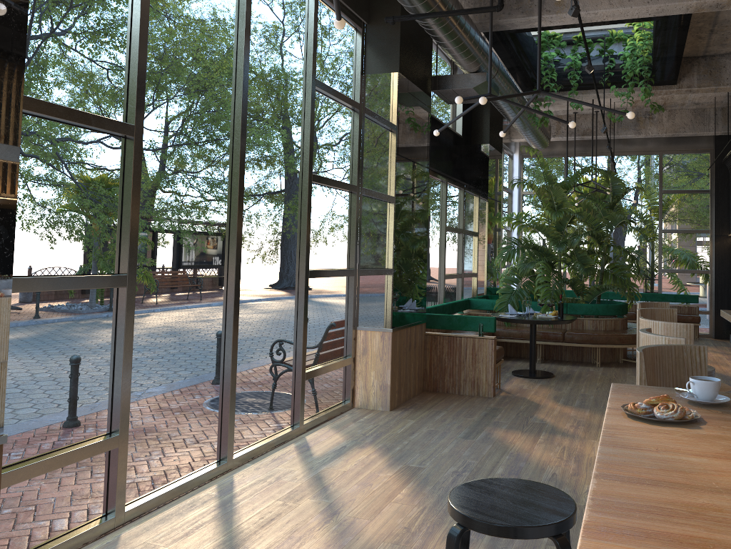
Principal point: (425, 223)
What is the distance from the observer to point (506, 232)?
13.6 meters

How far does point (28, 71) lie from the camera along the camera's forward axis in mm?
2921

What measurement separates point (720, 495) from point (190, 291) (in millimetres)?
3476

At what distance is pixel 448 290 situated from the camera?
946 cm

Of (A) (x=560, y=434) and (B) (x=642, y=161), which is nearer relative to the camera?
(A) (x=560, y=434)

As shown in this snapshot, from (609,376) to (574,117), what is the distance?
6352 millimetres

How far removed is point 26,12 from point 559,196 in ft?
27.7

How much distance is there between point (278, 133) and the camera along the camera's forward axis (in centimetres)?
496

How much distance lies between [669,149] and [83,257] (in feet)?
39.5

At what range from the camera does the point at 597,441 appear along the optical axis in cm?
520

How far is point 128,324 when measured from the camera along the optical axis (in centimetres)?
343

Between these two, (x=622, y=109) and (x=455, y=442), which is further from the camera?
(x=622, y=109)

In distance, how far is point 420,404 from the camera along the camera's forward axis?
6.33 m

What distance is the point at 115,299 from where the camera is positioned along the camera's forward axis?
3414 millimetres

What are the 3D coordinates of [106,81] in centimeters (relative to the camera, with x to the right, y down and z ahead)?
(-169, -75, 335)

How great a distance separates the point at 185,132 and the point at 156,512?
2.22m

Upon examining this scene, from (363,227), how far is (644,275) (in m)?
8.71

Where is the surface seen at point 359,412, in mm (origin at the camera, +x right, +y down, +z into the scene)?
(-622, 1773, 5952)

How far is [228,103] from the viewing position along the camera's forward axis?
435cm

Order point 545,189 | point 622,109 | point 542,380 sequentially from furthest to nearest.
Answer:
point 622,109 > point 545,189 > point 542,380

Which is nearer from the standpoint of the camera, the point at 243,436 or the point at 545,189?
the point at 243,436

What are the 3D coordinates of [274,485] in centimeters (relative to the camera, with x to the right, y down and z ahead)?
(-96, 167, 403)

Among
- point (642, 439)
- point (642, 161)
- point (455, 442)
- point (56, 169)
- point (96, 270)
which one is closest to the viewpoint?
point (642, 439)
